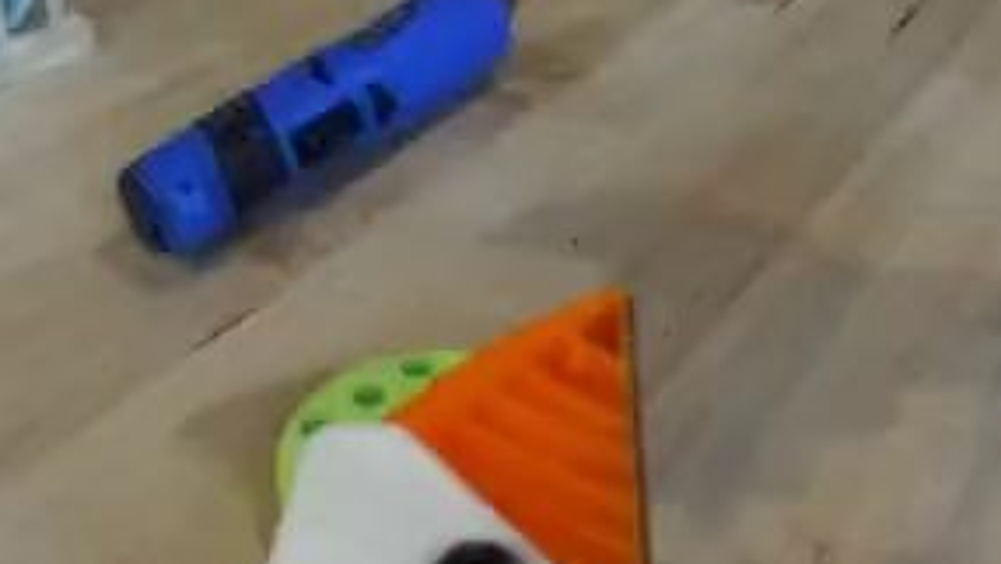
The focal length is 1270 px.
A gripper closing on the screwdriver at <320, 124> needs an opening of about 4.4 cm.
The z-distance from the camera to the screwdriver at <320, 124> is 48.1 cm.
